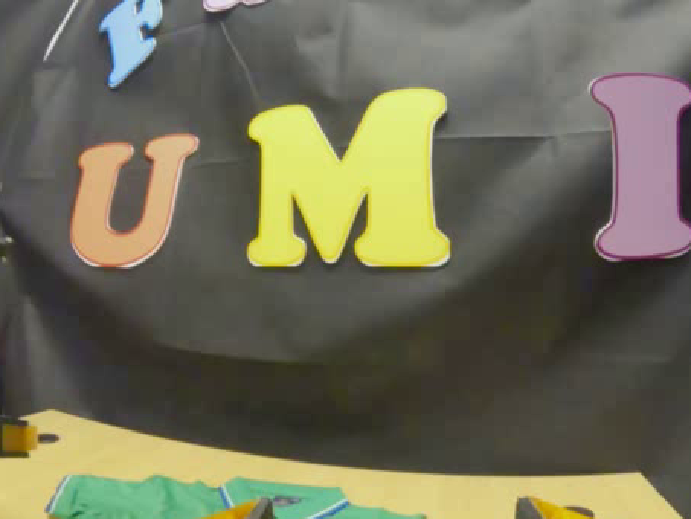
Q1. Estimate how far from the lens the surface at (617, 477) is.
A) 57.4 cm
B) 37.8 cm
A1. A) 57.4 cm

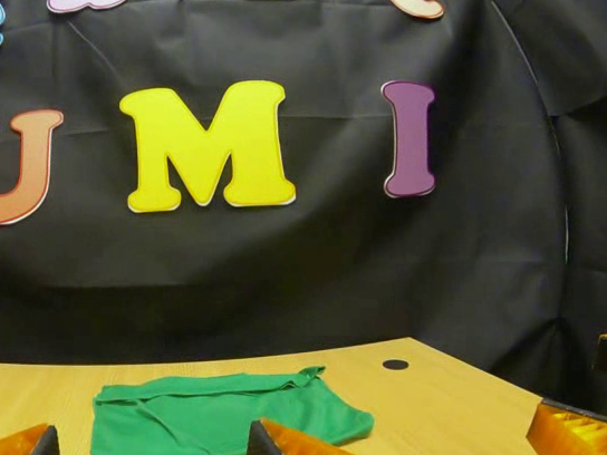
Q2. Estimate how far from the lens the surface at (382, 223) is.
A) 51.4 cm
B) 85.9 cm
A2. B) 85.9 cm

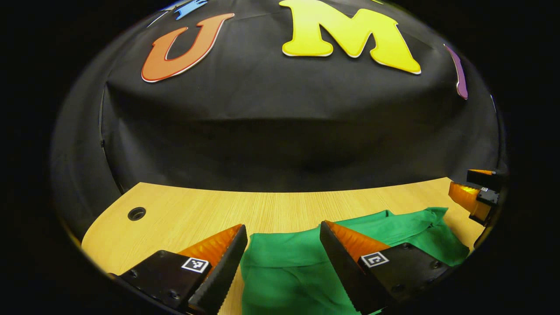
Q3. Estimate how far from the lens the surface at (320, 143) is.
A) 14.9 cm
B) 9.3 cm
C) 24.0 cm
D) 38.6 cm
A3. C) 24.0 cm

